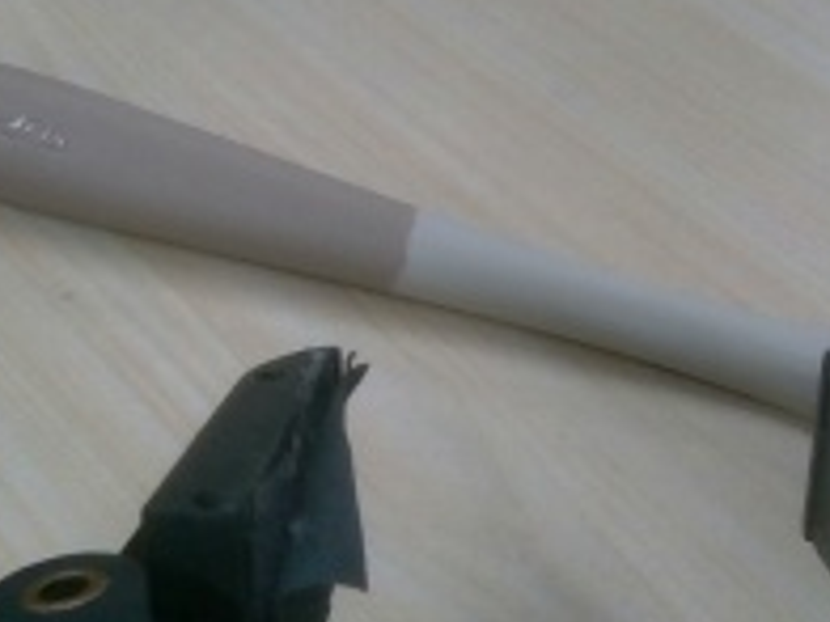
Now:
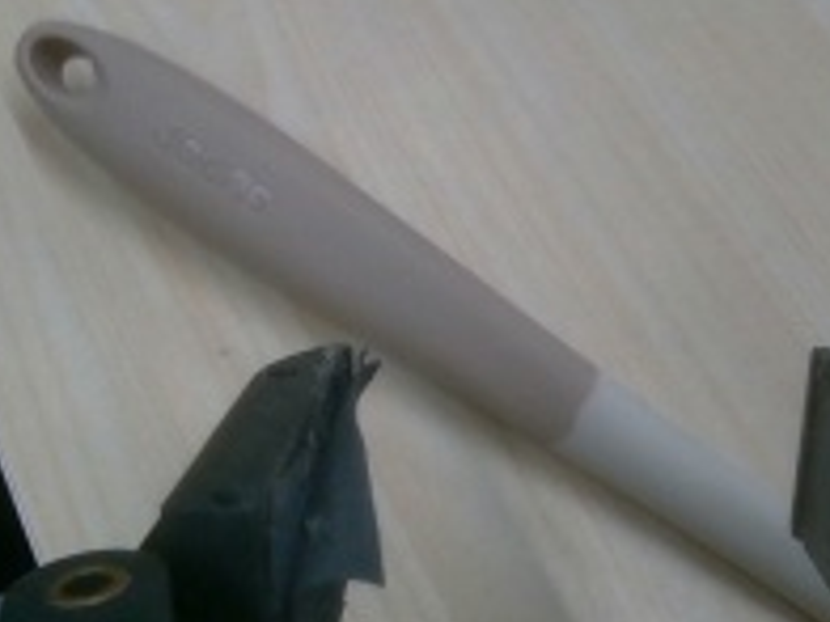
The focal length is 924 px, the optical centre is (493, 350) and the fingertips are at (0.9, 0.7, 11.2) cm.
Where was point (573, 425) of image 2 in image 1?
[406, 258]
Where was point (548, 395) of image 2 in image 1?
[378, 242]
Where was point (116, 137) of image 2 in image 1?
out of view
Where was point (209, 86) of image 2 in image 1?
out of view
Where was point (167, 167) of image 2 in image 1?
out of view
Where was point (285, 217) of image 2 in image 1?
[92, 152]
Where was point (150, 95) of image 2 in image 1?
out of view
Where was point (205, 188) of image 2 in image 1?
[7, 144]
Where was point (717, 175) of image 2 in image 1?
[497, 52]
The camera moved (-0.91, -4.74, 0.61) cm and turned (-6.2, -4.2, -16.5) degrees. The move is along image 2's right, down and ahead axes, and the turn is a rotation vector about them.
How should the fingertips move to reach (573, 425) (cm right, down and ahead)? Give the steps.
Match in image 1: (406, 258)
Lens distortion: small
With the camera's turn undone = (406, 258) rotated by (6.2, 4.2, 16.5) degrees = (517, 146)
Disparity in y = 146 - 425 = -279 px
Pixels from centre = 146 - 350 = -204 px
Depth = (focal length * move down - pixels from centre * move ahead) / disparity = (924 * (-4.74) - (-204) * 0.61) / (-279) = (-4379.76 - (-124.44)) / (-279) = -4255.32 / (-279) = 15.3 cm
Right of the camera = (x - centre x) * depth / focal length = (573 - 493) * 15.3 / 924 = 1.3 cm
Down from the camera = (y - centre y) * depth / focal length = (425 - 350) * 15.3 / 924 = 1.2 cm
From the fingertips = (right, down, depth) - fingertips = (1.3, 1.2, 15.3) - (0.9, 0.7, 11.2) = (0.4, 0.5, 4.1) cm
If I closed now, would that point be between the fingertips? no
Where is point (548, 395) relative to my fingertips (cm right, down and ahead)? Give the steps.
Match in image 1: (378, 242)
Lens distortion: small
With the camera's turn undone = (378, 242) rotated by (6.2, 4.2, 16.5) degrees = (494, 122)
Disparity in y = 122 - 395 = -273 px
Pixels from centre = 122 - 350 = -228 px
Depth = (focal length * move down - pixels from centre * move ahead) / disparity = (924 * (-4.74) - (-228) * 0.61) / (-273) = (-4379.76 - (-139.08)) / (-273) = -4240.68 / (-273) = 15.5 cm
Right of the camera = (x - centre x) * depth / focal length = (548 - 493) * 15.5 / 924 = 0.9 cm
Down from the camera = (y - centre y) * depth / focal length = (395 - 350) * 15.5 / 924 = 0.8 cm
From the fingertips = (right, down, depth) - fingertips = (0.9, 0.8, 15.5) - (0.9, 0.7, 11.2) = (0.0, 0.1, 4.3) cm
If I closed now, would that point be between the fingertips? no
